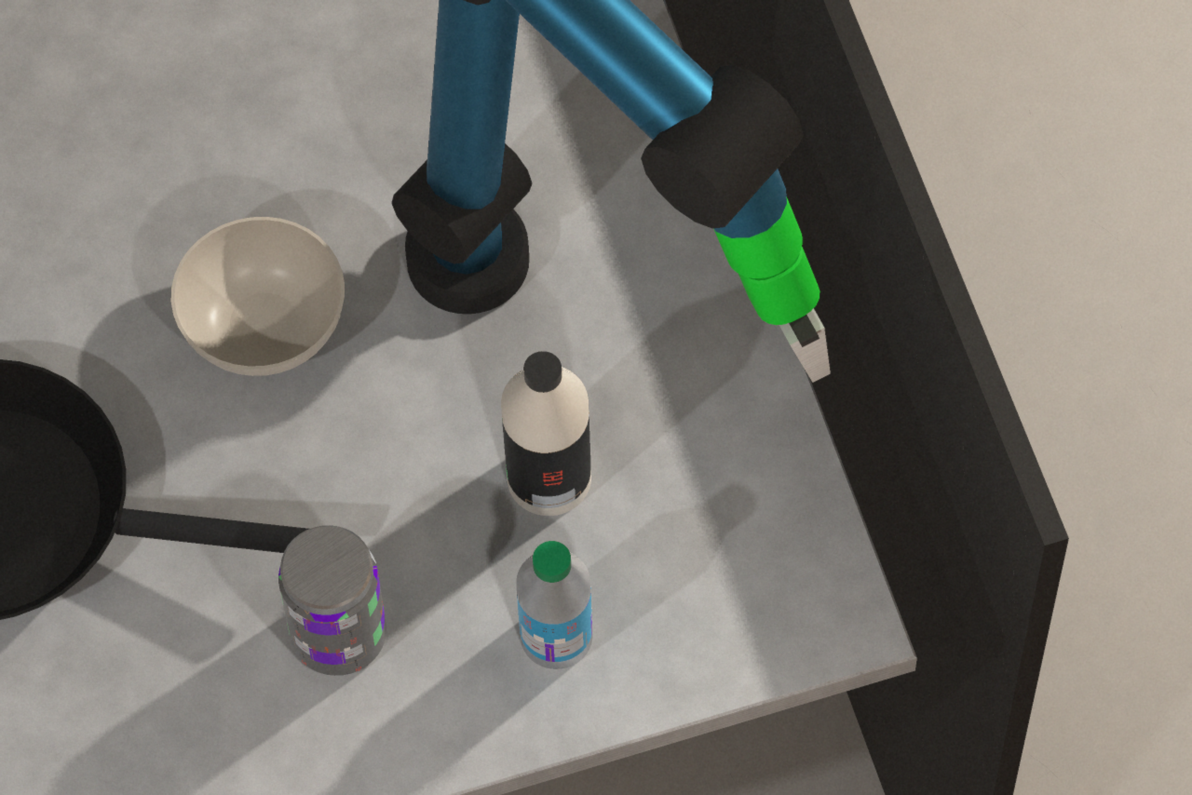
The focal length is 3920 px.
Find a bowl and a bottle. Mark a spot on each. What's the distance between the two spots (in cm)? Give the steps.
Bowl: pixel (258, 295), depth ≈ 332.5 cm
Bottle: pixel (547, 437), depth ≈ 310.6 cm
Gap in the image plane ≈ 27.4 cm
Depth gap = 332.5 - 310.6 = 21.9 cm
Straight-line distance = sqrt(gap in the image plane^2 + depth gap^2) = sqrt(27.4^2 + 21.9^2) = 35.1 cm
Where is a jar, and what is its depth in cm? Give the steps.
Location: (332, 600)
Opposite edges: (284, 608), (380, 592)
Apparent span = sqrt((380 - 284)^2 + (608 - 592)^2) = 97 px
True span ≈ 7.6 cm
Depth = focal length * true span / apparent span = 3920 * 7.6 / 97 = 307.1 cm
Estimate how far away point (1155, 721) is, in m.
4.079
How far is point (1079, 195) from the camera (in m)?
4.366
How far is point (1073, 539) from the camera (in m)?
4.175
